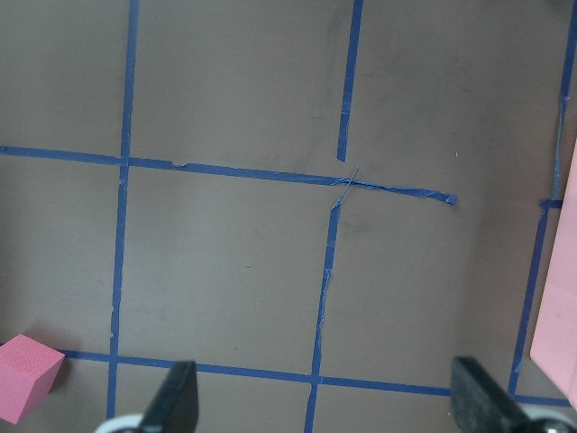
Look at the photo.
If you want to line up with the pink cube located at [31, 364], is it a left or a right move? Looks like left.
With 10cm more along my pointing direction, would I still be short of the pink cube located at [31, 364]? Yes
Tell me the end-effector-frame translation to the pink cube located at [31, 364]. It's 30.0cm to the left, 13.5cm down and 28.3cm forward in the gripper's frame.
